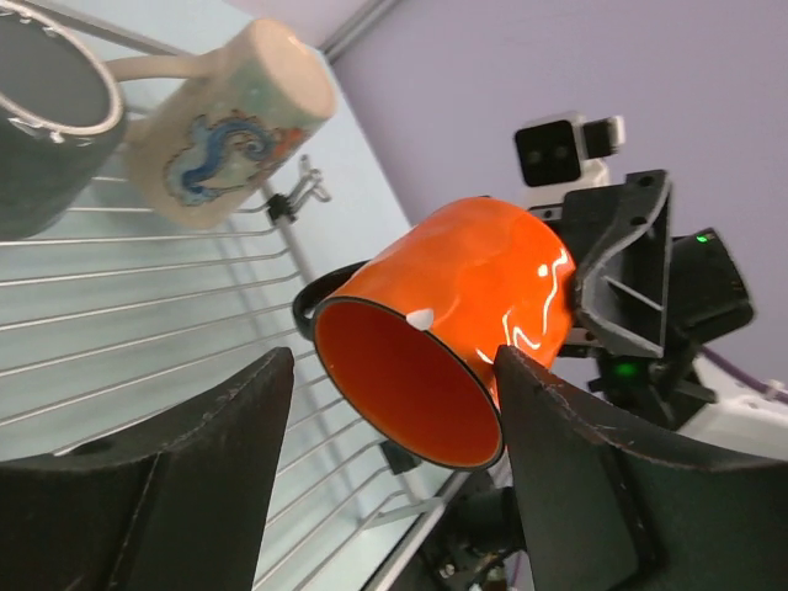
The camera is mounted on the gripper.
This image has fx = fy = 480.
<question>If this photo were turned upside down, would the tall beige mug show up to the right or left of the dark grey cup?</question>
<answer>left</answer>
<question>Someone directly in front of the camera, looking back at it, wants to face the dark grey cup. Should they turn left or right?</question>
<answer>right</answer>
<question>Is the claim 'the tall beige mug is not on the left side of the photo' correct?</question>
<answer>no</answer>
